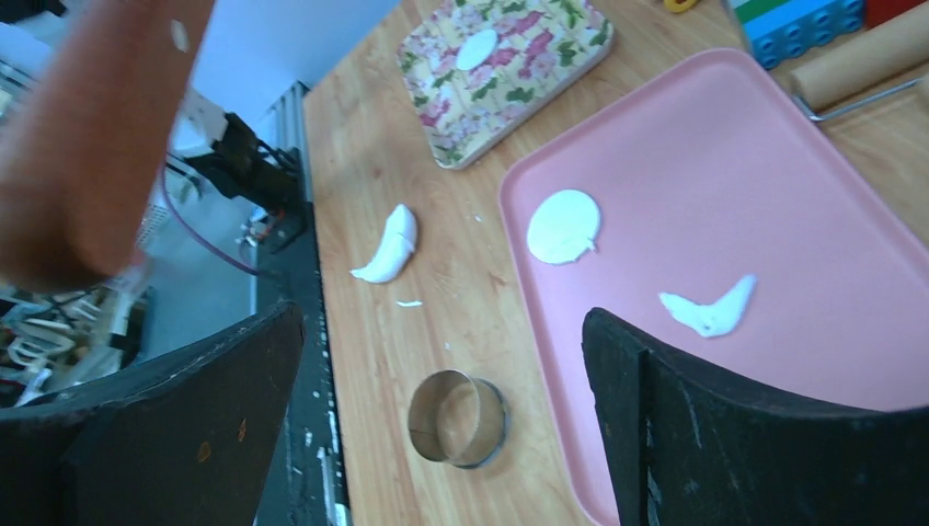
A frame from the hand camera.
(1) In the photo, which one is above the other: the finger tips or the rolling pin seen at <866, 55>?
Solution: The rolling pin seen at <866, 55>.
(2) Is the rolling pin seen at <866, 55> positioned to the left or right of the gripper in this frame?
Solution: right
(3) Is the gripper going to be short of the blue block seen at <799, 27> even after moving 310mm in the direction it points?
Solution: No.
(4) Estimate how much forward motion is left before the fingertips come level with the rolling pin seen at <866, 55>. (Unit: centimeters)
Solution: 19.1
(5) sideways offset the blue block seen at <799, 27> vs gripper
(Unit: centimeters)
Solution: right: 23.2
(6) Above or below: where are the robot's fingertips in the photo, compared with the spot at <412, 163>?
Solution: Below.
